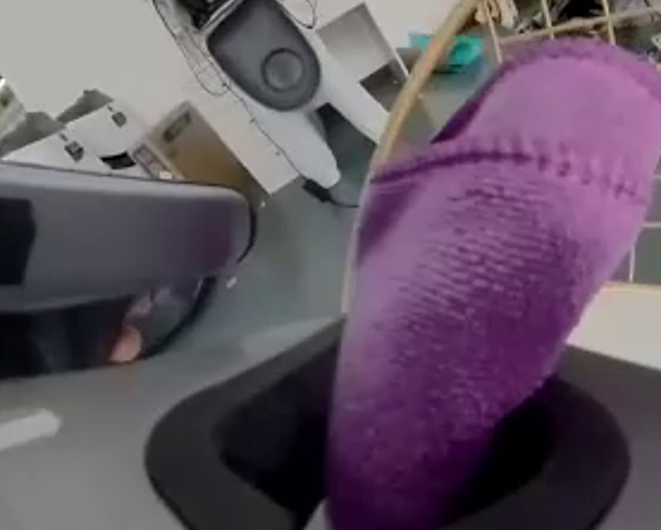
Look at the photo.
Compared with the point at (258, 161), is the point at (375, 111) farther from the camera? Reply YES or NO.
NO
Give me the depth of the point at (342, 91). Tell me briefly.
Looks like 52.0 in.
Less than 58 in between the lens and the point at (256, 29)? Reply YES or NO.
YES
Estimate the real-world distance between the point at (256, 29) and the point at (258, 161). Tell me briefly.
roughly 31.2 in
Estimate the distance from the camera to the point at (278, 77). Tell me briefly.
Its depth is about 44.2 in.
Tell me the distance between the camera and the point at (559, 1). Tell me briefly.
About 36.2 in from the camera.
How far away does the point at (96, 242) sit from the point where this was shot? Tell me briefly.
I'd say 3.3 in.
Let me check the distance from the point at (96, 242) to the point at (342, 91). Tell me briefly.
Around 55.7 in, point to point.
